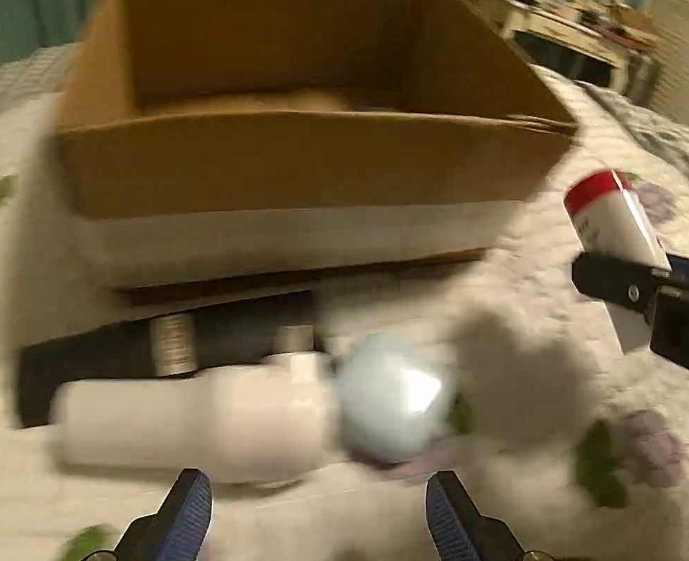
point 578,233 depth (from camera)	0.171 meters
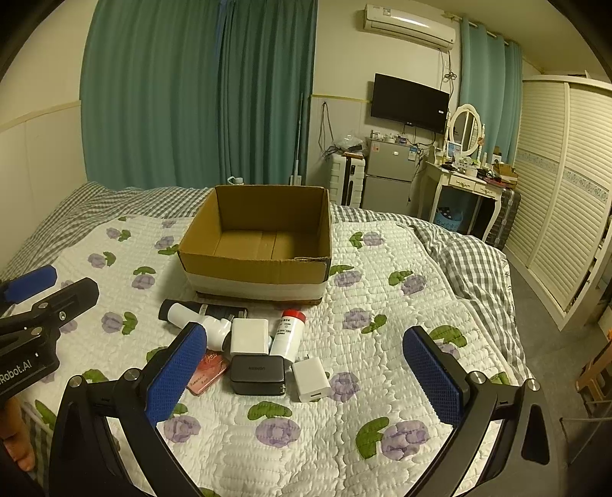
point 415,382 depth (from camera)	0.219 meters
